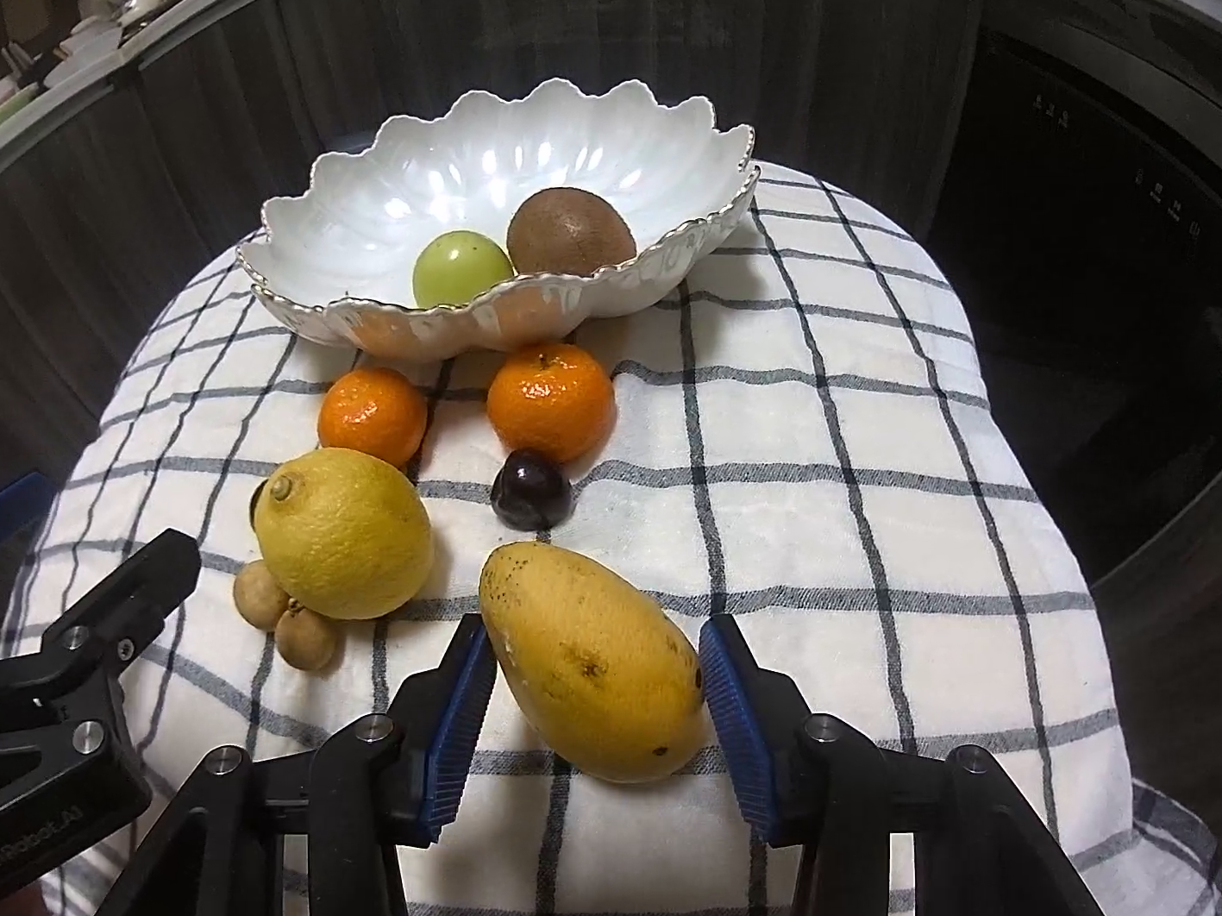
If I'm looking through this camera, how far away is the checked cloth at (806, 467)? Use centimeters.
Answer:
Roughly 19.8 cm.
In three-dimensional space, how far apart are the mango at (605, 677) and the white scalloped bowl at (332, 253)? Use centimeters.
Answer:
Roughly 31.5 cm.
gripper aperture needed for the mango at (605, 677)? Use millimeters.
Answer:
Roughly 35 mm.
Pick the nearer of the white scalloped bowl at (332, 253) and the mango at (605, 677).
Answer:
The mango.
